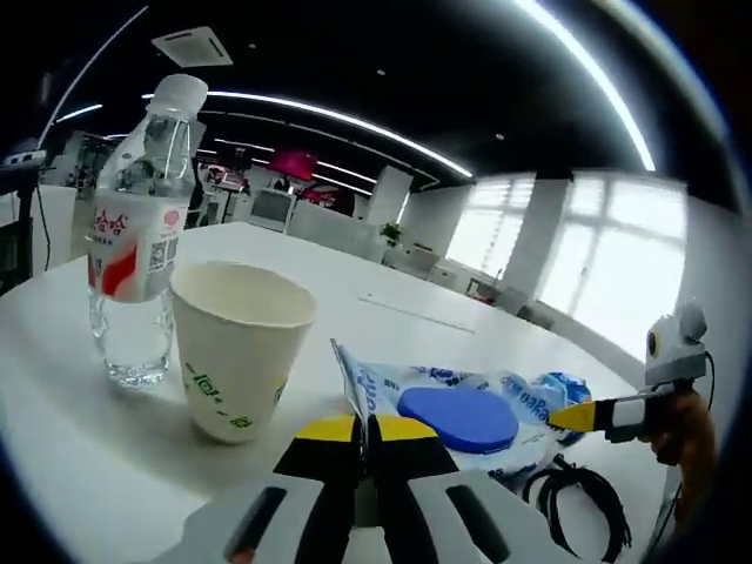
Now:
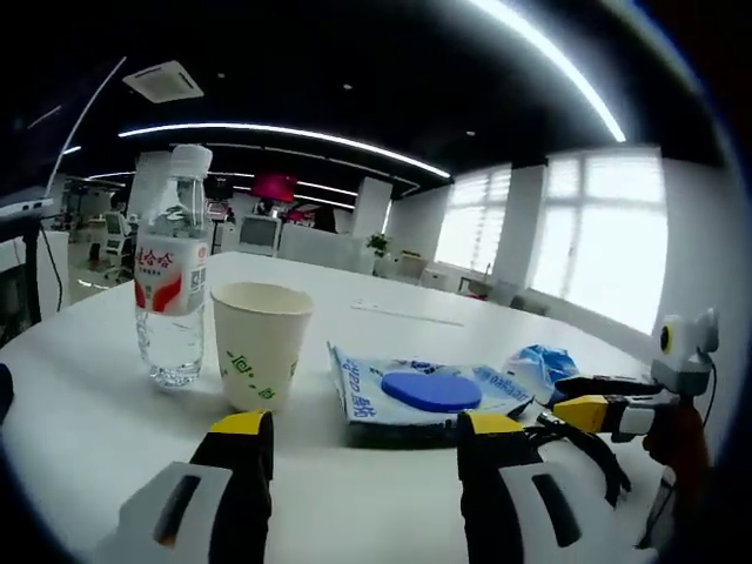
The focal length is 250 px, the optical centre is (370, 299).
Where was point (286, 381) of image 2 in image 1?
[269, 407]
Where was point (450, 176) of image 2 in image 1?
[472, 177]
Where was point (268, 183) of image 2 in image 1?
[287, 159]
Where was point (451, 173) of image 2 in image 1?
[474, 173]
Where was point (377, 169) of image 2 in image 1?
[399, 159]
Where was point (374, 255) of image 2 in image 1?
[386, 244]
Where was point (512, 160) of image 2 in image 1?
[537, 170]
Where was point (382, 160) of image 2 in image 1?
[406, 151]
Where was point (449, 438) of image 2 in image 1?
hidden
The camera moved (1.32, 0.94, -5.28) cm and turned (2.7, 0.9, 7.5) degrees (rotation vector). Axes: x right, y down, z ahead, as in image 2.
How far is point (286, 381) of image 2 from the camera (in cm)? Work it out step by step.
In image 1: (269, 407)
Lens distortion: too large to triangulate
Depth ≈ 15.8 cm
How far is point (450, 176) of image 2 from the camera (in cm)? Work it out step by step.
In image 1: (472, 177)
Lens distortion: too large to triangulate
Depth ≈ 434.5 cm
